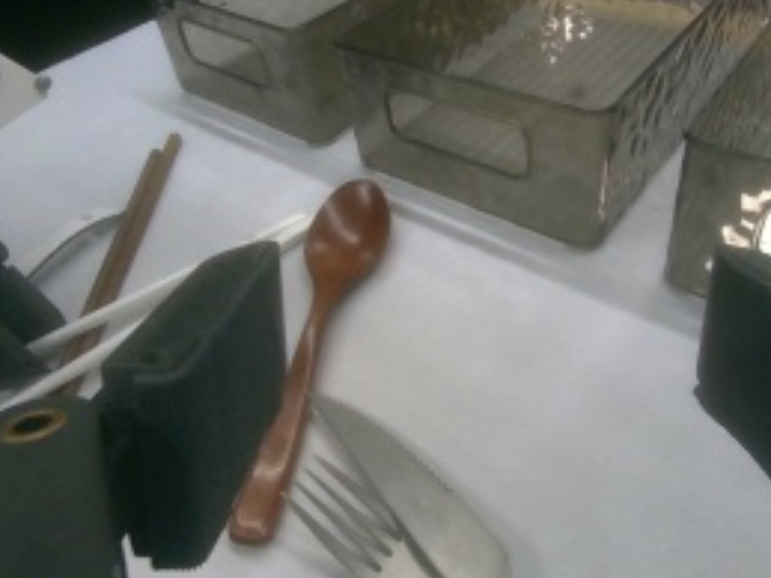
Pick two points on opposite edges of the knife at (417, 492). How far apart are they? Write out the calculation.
True size ≈ 1.7 cm
Endpoints: (394, 512), (435, 477)
Size in the image = √((435 - 394)² + (512 - 477)²) = 54 px
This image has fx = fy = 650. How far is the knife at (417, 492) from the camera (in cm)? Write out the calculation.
Depth = focal length × true size / size in the image = 650 × 1.7 / 54 = 20.5 cm
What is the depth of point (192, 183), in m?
0.383
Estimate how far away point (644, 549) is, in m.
0.206
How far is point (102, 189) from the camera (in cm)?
38.6
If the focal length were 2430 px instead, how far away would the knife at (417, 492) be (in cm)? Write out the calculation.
Depth = focal length × true size / size in the image = 2430 × 1.7 / 54 = 76.5 cm
